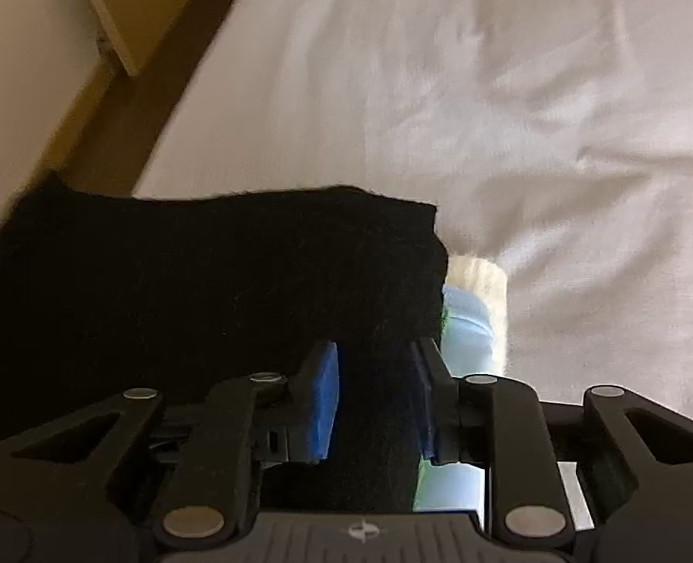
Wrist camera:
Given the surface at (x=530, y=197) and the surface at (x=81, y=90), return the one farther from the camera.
the surface at (x=81, y=90)
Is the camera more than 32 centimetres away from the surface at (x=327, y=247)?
no
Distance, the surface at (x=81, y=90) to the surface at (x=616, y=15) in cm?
137.1 centimetres
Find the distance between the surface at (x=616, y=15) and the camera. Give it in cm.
39.4 centimetres
